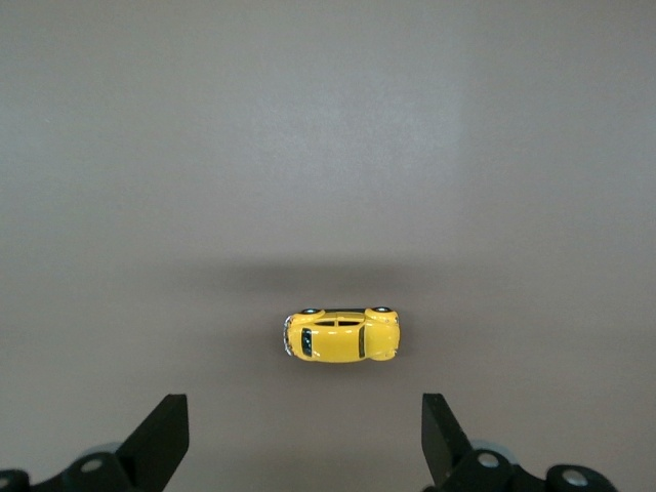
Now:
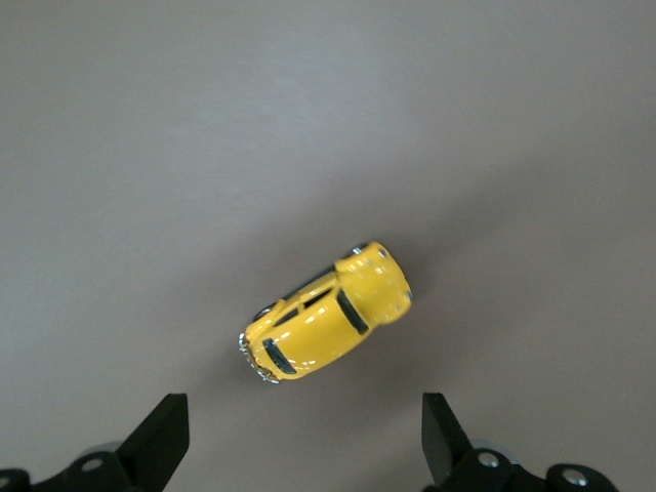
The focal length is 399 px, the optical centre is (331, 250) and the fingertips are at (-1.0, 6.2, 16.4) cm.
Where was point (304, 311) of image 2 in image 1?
[337, 326]
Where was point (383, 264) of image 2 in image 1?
[392, 326]
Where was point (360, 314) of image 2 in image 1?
[365, 346]
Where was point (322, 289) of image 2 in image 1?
[353, 320]
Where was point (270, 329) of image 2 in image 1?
[310, 323]
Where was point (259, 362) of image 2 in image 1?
[290, 338]
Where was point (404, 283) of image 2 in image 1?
[396, 343]
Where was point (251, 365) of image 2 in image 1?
[283, 337]
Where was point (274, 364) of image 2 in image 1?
[300, 344]
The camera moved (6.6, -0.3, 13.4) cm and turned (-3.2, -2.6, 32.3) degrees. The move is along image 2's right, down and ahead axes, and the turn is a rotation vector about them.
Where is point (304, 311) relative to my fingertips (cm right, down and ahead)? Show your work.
Same point in image 1: (337, 326)
Lens distortion: small
With the camera's turn undone = (337, 326) rotated by (3.2, 2.6, -32.3) degrees = (388, 285)
Disparity in x = 388 - 304 = 84 px
Pixels from centre = 388 - 331 = 57 px
Depth = (focal length * move right - pixels from centre * move ahead) / disparity = (399 * 6.6 - 57 * 13.4) / 84 = (2633.4 - 763.8) / 84 = 1869.6 / 84 = 22.3 cm
Right of the camera = (x - centre x) * depth / focal length = (304 - 331) * 22.3 / 399 = -1.5 cm
Down from the camera = (y - centre y) * depth / focal length = (311 - 250) * 22.3 / 399 = 3.4 cm
From the fingertips = (right, down, depth) - fingertips = (-1.5, 3.4, 22.3) - (-1.0, 6.2, 16.4) = (-0.5, -2.8, 5.9) cm
If I closed now, would that point be between the fingertips? no
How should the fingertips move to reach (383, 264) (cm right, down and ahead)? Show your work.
Same point in image 1: (392, 326)
Lens distortion: small
With the camera's turn undone = (392, 326) rotated by (3.2, 2.6, -32.3) degrees = (435, 256)
Disparity in x = 435 - 383 = 52 px
Pixels from centre = 435 - 331 = 104 px
Depth = (focal length * move right - pixels from centre * move ahead) / disparity = (399 * 6.6 - 104 * 13.4) / 52 = (2633.4 - 1393.6) / 52 = 1239.8 / 52 = 23.8 cm
Right of the camera = (x - centre x) * depth / focal length = (383 - 331) * 23.8 / 399 = 3.1 cm
Down from the camera = (y - centre y) * depth / focal length = (264 - 250) * 23.8 / 399 = 0.8 cm
From the fingertips = (right, down, depth) - fingertips = (3.1, 0.8, 23.8) - (-1.0, 6.2, 16.4) = (4.1, -5.4, 7.4) cm
If I closed now, would that point be between the fingertips? no
